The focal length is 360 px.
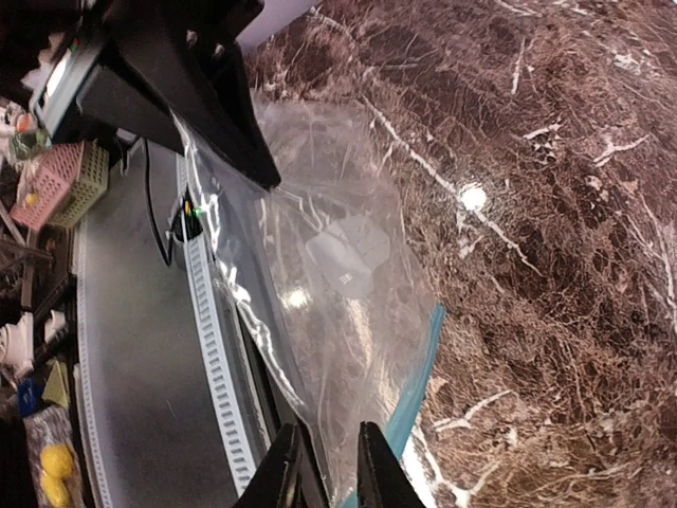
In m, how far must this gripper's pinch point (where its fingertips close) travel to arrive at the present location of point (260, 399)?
0.293

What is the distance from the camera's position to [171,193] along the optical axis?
541 millimetres

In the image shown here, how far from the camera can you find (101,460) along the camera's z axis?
0.482m

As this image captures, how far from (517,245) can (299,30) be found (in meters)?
0.467

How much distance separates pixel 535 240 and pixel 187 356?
41.2 cm

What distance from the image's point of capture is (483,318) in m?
0.278

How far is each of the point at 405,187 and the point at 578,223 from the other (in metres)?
0.166

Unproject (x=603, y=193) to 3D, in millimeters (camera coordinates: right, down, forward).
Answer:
(237, -53, 248)

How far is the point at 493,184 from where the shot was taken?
0.988ft

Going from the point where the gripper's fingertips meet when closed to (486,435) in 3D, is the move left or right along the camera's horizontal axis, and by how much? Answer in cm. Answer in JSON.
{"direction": "right", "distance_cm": 12.7}

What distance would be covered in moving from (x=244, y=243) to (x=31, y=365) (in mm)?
971

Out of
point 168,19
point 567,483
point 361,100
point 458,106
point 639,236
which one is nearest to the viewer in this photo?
point 168,19

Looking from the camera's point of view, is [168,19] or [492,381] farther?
[492,381]

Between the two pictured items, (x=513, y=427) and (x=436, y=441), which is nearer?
(x=513, y=427)

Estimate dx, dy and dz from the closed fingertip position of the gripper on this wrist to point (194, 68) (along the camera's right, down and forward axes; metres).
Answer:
(-0.044, -0.113, 0.009)

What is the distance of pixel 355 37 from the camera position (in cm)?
43.8

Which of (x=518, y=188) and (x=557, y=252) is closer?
(x=557, y=252)

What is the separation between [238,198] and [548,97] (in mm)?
330

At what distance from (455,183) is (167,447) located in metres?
0.475

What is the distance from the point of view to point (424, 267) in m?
0.315

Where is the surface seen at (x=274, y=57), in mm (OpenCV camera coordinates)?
(-85, -312, 513)

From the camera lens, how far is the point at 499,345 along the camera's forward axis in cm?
26.5

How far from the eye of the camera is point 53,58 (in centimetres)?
9.9

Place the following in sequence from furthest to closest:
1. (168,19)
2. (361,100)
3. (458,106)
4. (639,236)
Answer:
(361,100) > (458,106) > (639,236) > (168,19)

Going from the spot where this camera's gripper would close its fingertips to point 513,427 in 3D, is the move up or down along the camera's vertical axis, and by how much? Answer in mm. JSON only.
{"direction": "down", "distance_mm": 85}

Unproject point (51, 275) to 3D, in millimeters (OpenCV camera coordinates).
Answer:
(-2532, 189, 2645)

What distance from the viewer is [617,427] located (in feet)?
0.646
